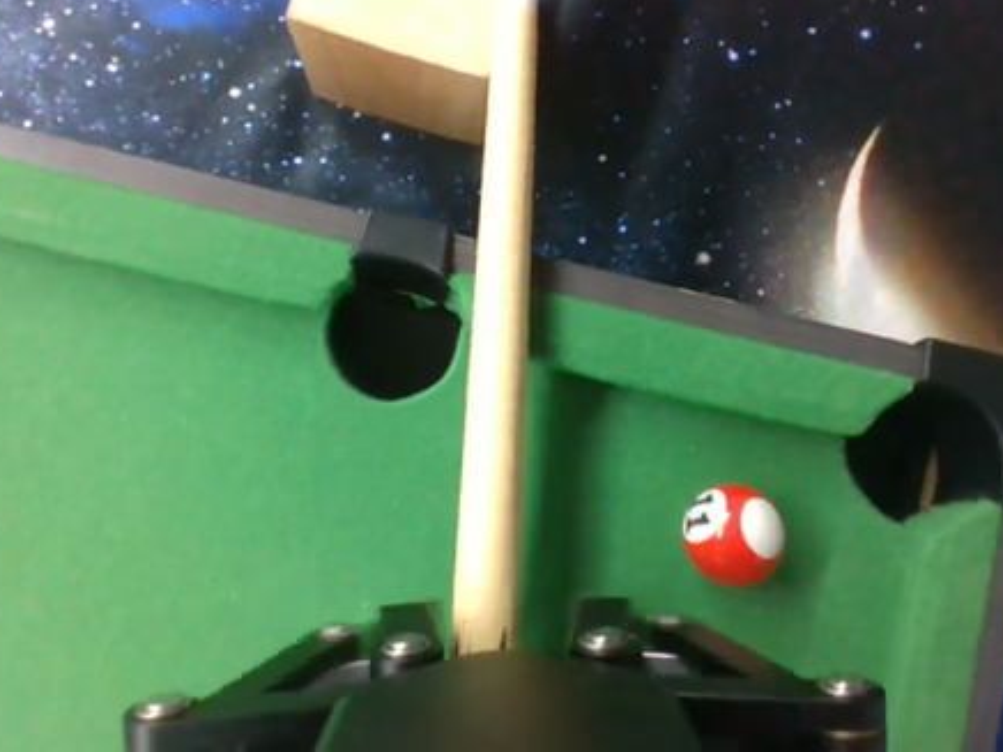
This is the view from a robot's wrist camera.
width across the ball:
0.024 metres.
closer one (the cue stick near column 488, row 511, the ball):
The cue stick.
